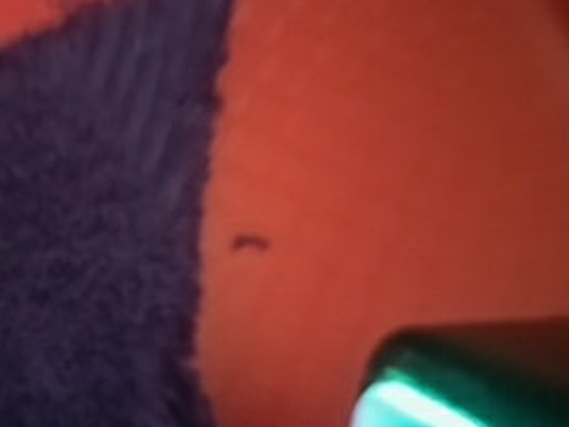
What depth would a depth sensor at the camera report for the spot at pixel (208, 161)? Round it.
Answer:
12 centimetres.
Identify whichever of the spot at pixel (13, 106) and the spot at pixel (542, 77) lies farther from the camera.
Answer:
The spot at pixel (542, 77).
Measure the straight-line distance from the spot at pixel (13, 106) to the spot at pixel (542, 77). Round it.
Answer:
Approximately 10 centimetres.
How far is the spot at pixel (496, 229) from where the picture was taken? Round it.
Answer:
The camera is 14 centimetres from the spot at pixel (496, 229).
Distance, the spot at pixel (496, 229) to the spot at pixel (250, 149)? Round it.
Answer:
The distance is about 5 centimetres.
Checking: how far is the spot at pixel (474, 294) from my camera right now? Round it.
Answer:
It's 13 centimetres away.
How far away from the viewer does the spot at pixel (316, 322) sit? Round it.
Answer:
That's 12 centimetres.
